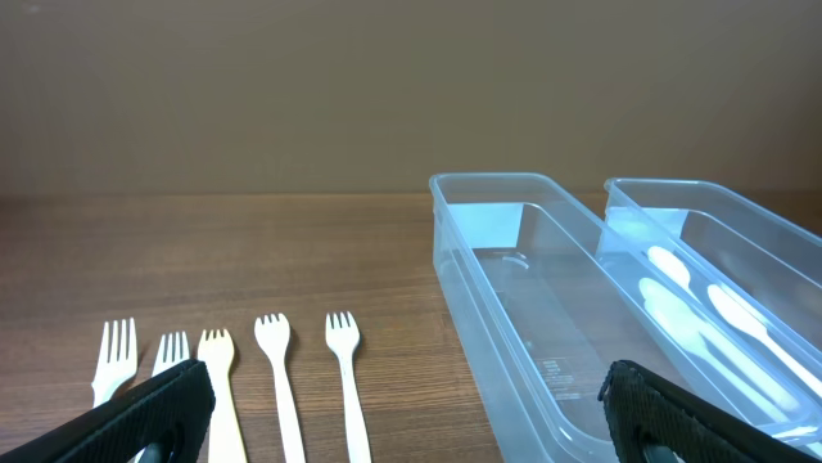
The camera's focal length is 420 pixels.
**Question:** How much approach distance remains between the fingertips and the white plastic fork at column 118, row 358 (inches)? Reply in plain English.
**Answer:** Looking down the gripper's axis, the fingertips are behind the white plastic fork at column 118, row 358 by 7.1 inches.

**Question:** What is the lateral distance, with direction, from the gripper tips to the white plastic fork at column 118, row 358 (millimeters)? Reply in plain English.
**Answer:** The lateral move that lines the hand up with the white plastic fork at column 118, row 358 is 232 millimeters to the left.

